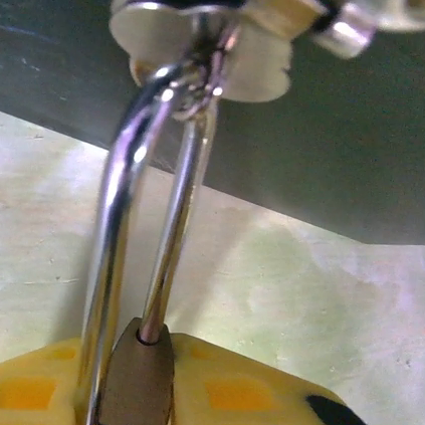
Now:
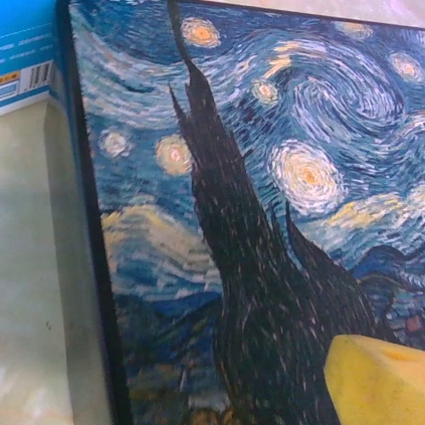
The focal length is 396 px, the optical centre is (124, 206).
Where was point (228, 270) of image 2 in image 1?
out of view
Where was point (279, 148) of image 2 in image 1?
out of view
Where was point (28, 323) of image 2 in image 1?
out of view
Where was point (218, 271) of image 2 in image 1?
out of view
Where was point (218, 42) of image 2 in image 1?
out of view
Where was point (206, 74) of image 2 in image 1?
out of view
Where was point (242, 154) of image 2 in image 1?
out of view
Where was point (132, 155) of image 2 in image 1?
out of view
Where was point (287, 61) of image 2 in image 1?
out of view
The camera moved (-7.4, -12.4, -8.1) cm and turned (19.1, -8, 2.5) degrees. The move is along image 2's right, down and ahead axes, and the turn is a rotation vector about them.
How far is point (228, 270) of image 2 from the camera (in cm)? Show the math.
Same point in image 1: out of view, so can't triangulate
Estimated depth ≈ 12.5 cm
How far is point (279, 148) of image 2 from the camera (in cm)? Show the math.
Same point in image 1: out of view, so can't triangulate
Estimated depth ≈ 15.1 cm
